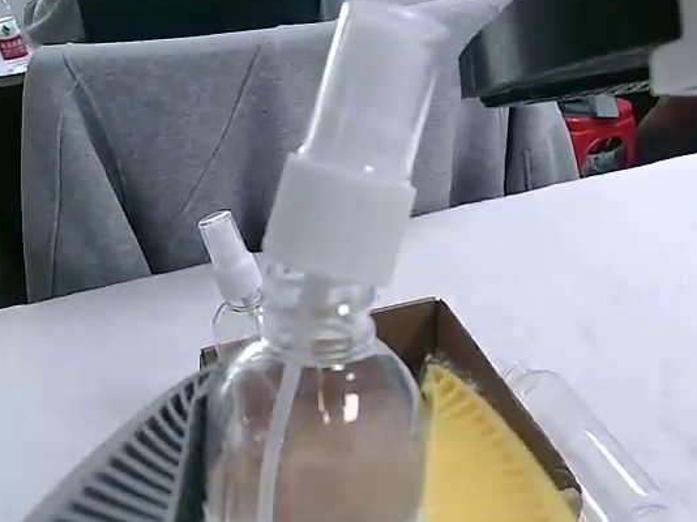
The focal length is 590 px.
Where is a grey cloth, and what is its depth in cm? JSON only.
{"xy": [150, 136], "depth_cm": 55.5}
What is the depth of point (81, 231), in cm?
59.1
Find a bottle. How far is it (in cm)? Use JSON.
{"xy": [317, 416], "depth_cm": 12.4}
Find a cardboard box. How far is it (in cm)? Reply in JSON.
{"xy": [422, 330], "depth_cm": 40.5}
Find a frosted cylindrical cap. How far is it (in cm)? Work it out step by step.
Location: (373, 99)
Opposite edges: (353, 169), (400, 6)
Apparent size = sqrt((400 - 353)^2 + (169 - 6)^2) = 170 px
True size: about 3.2 cm
Distance = focal length * true size / apparent size = 590 * 3.2 / 170 = 11.1 cm
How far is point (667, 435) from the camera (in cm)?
32.0
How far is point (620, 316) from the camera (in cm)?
40.3
